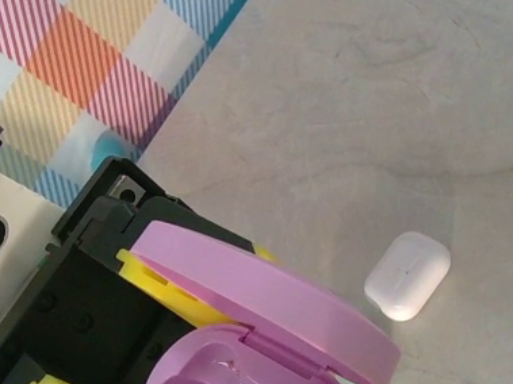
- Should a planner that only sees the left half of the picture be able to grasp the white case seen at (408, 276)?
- no
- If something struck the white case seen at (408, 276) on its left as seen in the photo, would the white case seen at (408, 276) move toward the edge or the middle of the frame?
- the edge
